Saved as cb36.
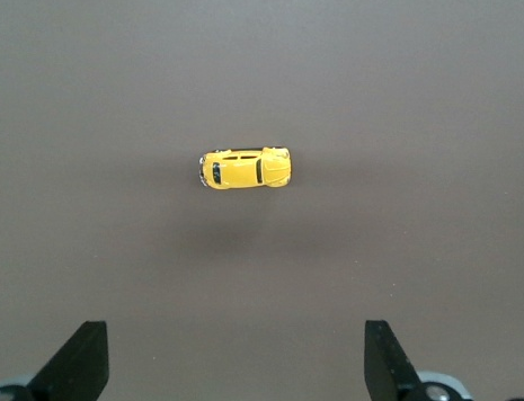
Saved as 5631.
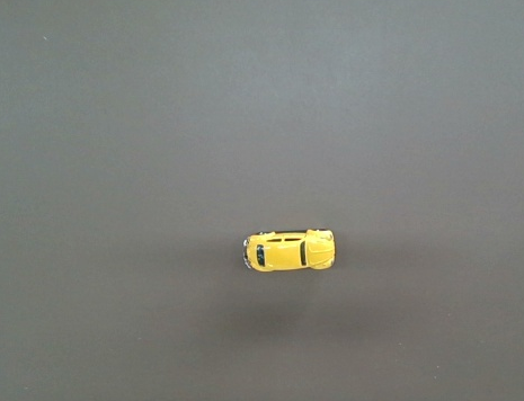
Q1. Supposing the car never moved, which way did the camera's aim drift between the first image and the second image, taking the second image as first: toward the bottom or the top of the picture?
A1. the bottom

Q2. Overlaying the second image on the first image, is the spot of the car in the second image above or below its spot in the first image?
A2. below

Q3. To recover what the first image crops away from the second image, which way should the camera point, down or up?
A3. up

